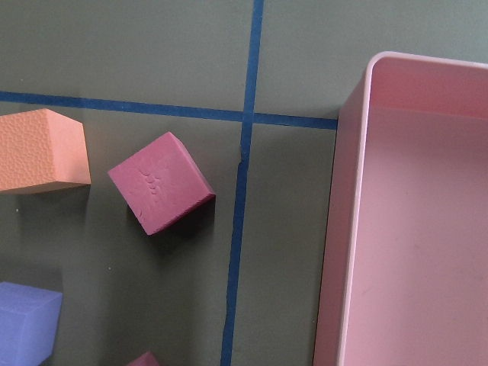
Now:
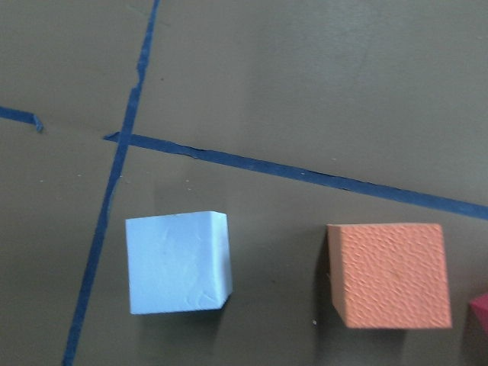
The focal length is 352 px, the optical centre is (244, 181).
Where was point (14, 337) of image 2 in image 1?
out of view
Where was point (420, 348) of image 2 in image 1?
[97, 216]
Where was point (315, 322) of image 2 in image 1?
[17, 210]
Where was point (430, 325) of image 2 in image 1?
[42, 181]
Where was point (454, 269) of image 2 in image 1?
[117, 153]
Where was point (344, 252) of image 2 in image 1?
out of view
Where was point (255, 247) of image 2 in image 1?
out of view
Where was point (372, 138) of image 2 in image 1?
[49, 59]
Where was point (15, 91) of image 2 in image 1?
out of view
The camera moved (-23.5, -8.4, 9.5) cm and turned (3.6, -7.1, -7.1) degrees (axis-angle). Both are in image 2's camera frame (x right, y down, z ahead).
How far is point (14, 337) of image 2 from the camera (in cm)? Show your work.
In image 1: out of view, so can't triangulate
Depth by eye: about 30.0 cm
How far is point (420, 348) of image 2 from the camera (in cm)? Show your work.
In image 1: (97, 216)
Lens distortion: small
Without the rotation = (97, 216) rotated by (-3.6, 7.1, 7.1) degrees = (141, 221)
Parallax in x = 141 - 420 = -279 px
Pixels from centre = 141 - 244 = -103 px
Depth = (focal length * move right - pixels from centre * move ahead) / parallax = (352 * (-23.5) - (-103) * 9.5) / (-279) = (-8272 - (-978.5)) / (-279) = -7293.5 / (-279) = 26.1 cm
